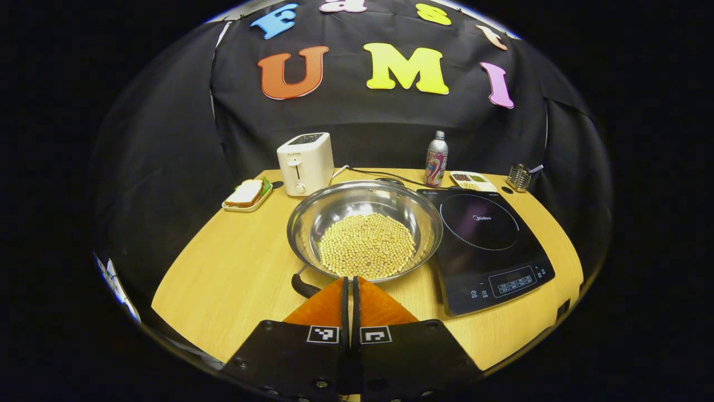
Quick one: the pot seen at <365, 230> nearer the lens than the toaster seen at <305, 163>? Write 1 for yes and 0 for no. 1
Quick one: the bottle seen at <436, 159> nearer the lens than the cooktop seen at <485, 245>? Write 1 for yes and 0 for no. 0
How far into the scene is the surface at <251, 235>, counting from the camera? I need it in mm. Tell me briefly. The surface at <251, 235> sits 348 millimetres from the camera.
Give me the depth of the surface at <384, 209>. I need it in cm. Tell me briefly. The camera is separated from the surface at <384, 209> by 37.7 centimetres.
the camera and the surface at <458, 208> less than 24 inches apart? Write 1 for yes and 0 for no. 1
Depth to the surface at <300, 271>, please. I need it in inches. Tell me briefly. The surface at <300, 271> appears at a camera distance of 10.4 inches.
